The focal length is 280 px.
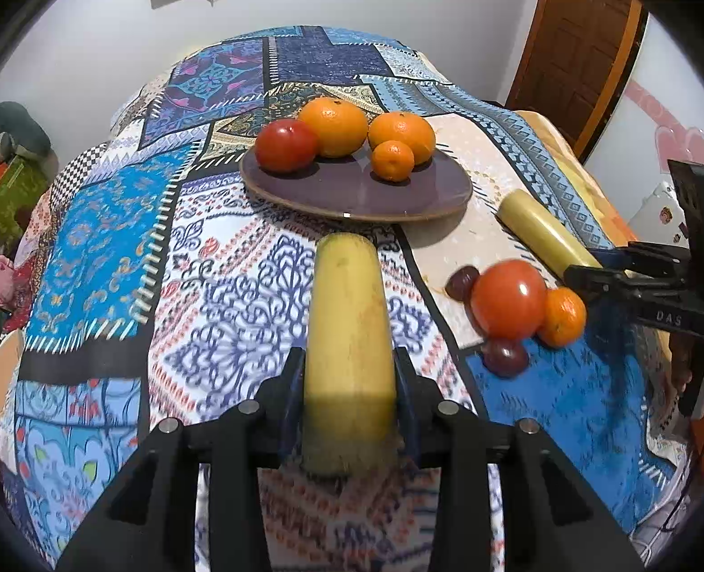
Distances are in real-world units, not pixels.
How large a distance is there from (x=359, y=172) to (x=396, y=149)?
4.1 centimetres

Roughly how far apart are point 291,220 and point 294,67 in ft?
1.126

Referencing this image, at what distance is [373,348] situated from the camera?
0.107 metres

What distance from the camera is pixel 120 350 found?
120 millimetres

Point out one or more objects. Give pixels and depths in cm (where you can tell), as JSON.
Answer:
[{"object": "purple plate", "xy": [439, 200]}, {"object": "red tomato", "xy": [285, 145], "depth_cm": 18.2}]

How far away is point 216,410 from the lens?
0.349ft

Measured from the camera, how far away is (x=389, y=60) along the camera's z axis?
1.275 ft

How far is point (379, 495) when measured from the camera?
0.089 meters

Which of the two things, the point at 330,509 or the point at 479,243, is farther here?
the point at 479,243

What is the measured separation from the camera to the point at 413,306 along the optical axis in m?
0.153

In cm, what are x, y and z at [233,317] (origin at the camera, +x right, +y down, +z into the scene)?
(-6.4, 1.7, 14.0)

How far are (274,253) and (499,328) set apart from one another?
139mm

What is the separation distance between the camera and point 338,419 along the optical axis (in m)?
0.087

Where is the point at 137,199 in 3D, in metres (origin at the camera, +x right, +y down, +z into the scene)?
(-0.210, -0.084, 0.200)

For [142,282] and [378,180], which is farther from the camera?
[378,180]

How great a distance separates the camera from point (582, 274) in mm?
149

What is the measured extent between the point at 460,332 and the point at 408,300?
0.035 metres

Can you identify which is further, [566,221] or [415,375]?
[566,221]
